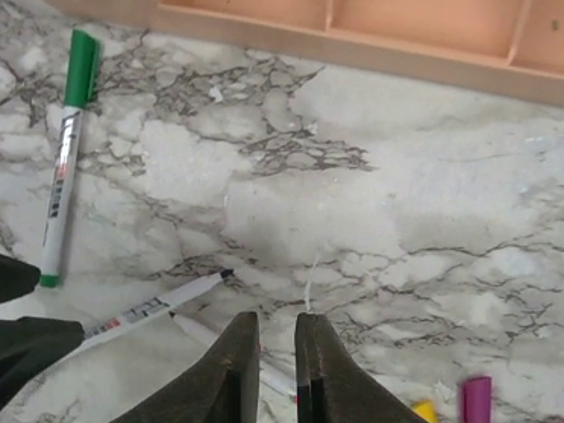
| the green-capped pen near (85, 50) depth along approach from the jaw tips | 20.6 cm |
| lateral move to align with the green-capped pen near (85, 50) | 10.8 cm left |
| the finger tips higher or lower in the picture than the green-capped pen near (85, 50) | lower |
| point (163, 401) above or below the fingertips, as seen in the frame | below |
